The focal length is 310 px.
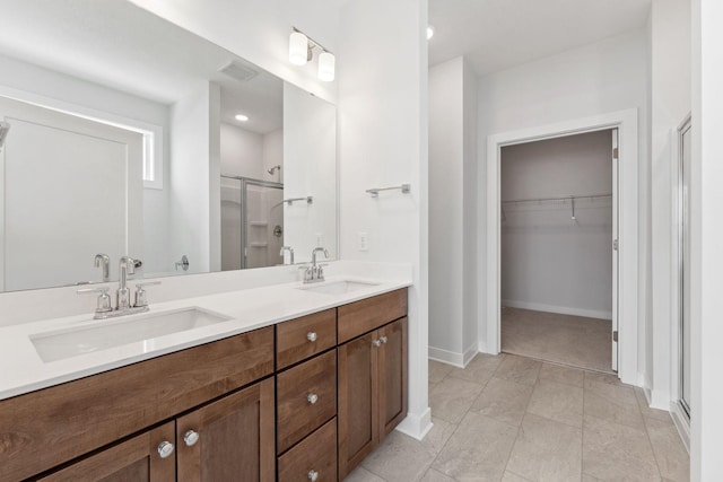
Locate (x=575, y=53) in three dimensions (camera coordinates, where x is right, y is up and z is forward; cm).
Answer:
(182, 160, 261)

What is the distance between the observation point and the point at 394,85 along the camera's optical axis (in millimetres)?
1870

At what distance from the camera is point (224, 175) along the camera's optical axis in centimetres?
162

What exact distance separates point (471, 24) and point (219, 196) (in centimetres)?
224

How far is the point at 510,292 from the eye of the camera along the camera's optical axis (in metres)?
4.79

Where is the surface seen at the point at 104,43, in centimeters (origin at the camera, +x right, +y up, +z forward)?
(-102, 78, 121)

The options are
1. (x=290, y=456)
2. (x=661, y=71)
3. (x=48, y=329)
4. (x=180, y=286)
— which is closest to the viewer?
(x=48, y=329)

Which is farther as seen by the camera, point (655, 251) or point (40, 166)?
point (655, 251)

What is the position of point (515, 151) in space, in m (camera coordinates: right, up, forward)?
(2.31, 1.34, 4.59)

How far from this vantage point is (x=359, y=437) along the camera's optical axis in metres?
1.42

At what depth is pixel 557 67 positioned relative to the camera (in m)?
2.69

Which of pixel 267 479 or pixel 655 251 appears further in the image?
pixel 655 251

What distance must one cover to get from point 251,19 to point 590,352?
379 centimetres

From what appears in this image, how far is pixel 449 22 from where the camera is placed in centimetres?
231

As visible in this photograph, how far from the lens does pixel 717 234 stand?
0.89 m

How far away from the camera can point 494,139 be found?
9.64 ft

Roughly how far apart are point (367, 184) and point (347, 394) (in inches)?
49.2

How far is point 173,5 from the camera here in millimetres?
1367

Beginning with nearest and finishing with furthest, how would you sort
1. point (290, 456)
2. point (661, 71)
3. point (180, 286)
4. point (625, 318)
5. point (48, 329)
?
1. point (48, 329)
2. point (290, 456)
3. point (180, 286)
4. point (661, 71)
5. point (625, 318)

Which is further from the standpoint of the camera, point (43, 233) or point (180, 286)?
point (180, 286)

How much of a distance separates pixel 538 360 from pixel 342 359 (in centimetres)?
227

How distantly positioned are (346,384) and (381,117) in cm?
154

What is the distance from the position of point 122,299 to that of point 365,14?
2128 mm
